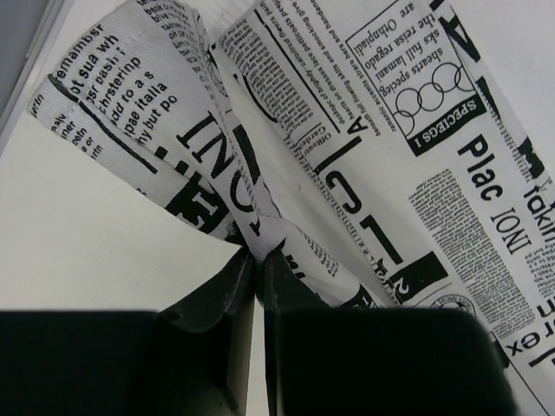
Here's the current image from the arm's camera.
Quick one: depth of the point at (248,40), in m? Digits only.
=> 0.225
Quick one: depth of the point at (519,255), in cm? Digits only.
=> 29.2
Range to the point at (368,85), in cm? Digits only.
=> 23.7
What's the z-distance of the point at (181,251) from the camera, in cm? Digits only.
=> 28.6
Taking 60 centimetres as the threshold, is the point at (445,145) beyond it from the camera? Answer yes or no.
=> no
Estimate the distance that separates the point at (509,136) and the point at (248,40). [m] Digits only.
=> 0.205
